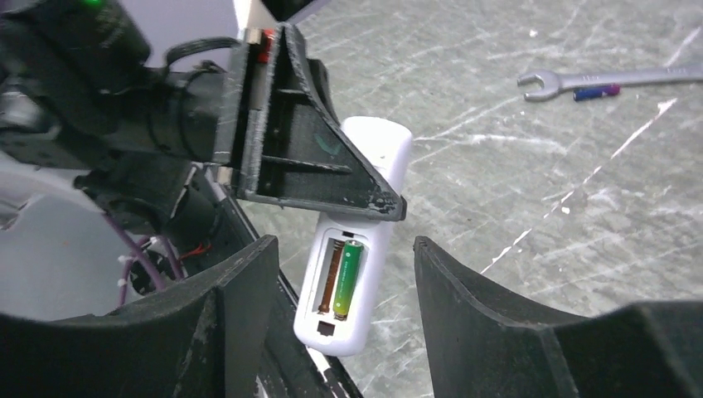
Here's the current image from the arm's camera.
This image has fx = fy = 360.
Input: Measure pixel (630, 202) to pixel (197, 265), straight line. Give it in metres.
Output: 0.45 metres.
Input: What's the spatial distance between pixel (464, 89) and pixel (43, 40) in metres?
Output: 0.40 metres.
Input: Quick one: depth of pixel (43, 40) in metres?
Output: 0.17 metres.
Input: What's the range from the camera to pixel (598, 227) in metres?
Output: 0.33 metres.
